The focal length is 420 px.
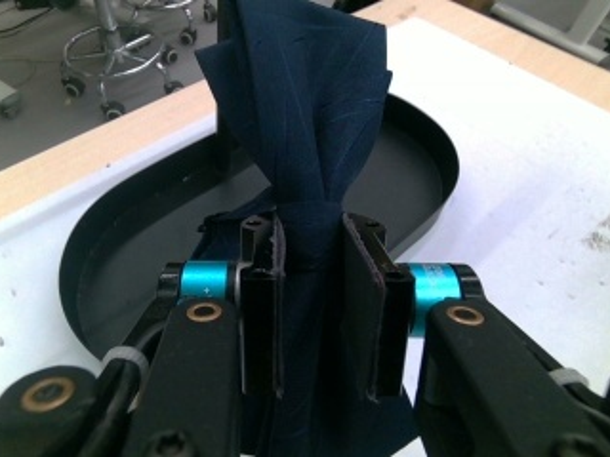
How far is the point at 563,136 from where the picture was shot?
39.1 cm

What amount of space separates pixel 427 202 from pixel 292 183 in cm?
25.9

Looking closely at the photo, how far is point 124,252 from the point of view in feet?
0.90

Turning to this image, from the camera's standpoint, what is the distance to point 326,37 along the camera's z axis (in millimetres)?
91

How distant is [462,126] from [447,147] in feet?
0.24

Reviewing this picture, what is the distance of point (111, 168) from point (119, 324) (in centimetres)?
14.0

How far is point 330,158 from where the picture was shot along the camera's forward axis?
0.291 ft

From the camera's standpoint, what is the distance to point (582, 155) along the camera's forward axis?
0.38 metres

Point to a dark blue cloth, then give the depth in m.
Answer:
(307, 124), 0.086 m

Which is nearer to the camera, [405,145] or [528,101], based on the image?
[405,145]

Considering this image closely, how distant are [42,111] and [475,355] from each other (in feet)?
5.25

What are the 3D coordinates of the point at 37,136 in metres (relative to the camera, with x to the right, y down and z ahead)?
(-0.855, -0.296, 1.245)

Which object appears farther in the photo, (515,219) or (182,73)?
(182,73)

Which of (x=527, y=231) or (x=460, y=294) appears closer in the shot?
(x=460, y=294)

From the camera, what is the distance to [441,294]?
3.10 inches

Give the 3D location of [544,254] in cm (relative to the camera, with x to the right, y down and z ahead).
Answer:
(16.9, 1.8, 30.9)

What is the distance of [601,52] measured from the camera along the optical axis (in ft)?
5.74

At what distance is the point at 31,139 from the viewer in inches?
48.48
